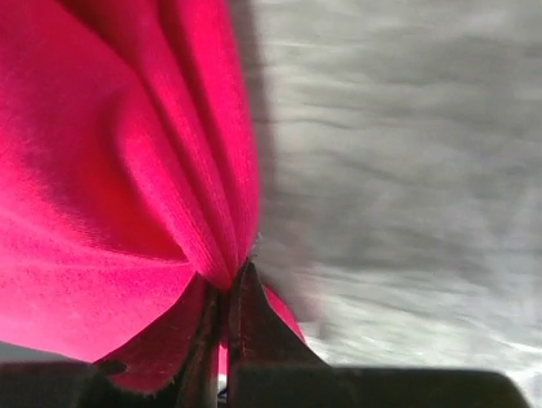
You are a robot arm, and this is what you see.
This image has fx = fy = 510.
Input: Does the point at [388, 355] lie beyond 400 mm of the camera?
Output: no
Input: Does the point at [106, 96] lie beyond 70 mm of the camera?
Output: yes
Input: Does the point at [405, 154] lie beyond 200 mm of the camera?
Output: no
Input: Does the point at [252, 187] lie beyond 150 mm of the camera?
Output: no
